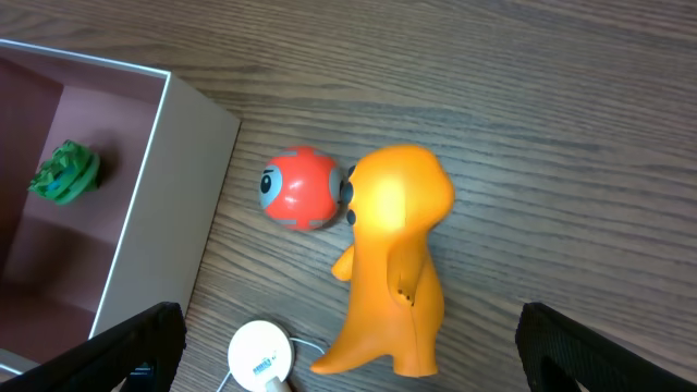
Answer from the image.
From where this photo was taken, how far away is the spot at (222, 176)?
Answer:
29.3 cm
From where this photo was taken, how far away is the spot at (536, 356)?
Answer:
8.5 cm
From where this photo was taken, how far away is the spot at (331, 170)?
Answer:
23.5 cm
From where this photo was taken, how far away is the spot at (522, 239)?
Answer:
24.9 cm
